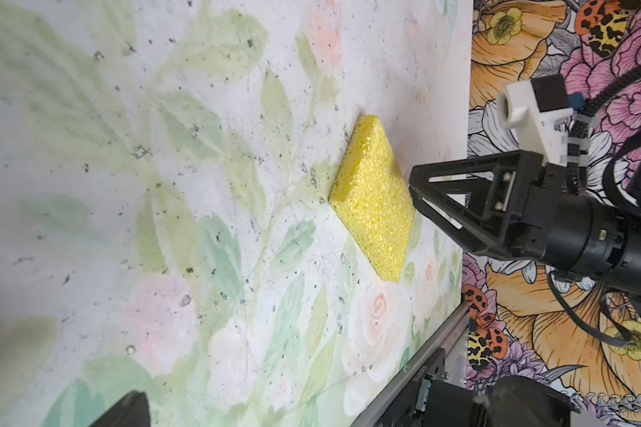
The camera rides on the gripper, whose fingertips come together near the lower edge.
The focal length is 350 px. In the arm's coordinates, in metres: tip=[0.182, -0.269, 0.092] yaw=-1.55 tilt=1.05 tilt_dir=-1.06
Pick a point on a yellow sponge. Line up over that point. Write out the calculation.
Yellow sponge: at (369, 195)
Spot straight below the gripper: (143, 345)
Offset right in the picture ≈ 0.166 m
Offset up in the picture ≈ 0.055 m
Picture right, in the arm's axes = (cos(yaw), sin(yaw)) = (cos(-1.55), sin(-1.55)) = (0.021, -1.000)
Picture up, in the arm's axes = (-sin(yaw), cos(yaw)) = (1.000, 0.021)
Move = offset right × picture right + offset up × picture up = 0.166 × (0.021, -1.000) + 0.055 × (1.000, 0.021) = (0.058, -0.165) m
Target = tip + move = (0.182, -0.269) + (0.058, -0.165) = (0.240, -0.434) m
Length of the move = √(0.058² + (-0.165)²) = 0.175 m
Lined up to begin with (within 0.02 m)? 0.175 ≥ 0.02, so no
